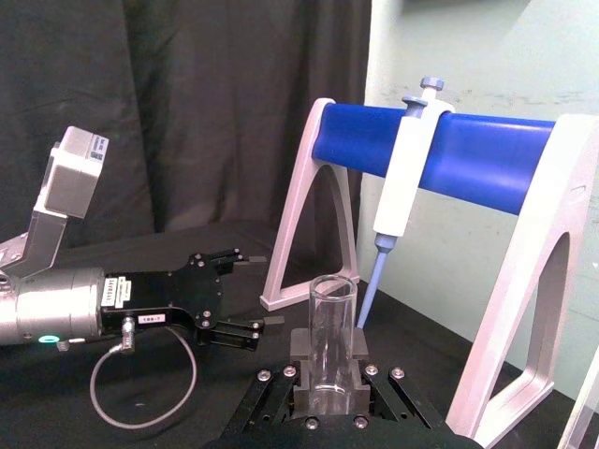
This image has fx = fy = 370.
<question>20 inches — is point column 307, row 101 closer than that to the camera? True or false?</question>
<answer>False</answer>
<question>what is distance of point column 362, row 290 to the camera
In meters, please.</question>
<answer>0.60 meters</answer>
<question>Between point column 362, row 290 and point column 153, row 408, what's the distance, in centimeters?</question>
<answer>36 centimeters</answer>
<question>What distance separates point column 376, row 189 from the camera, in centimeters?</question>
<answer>94 centimeters</answer>
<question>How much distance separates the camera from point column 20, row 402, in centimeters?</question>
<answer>34 centimeters</answer>
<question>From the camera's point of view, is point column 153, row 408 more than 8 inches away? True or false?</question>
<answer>True</answer>
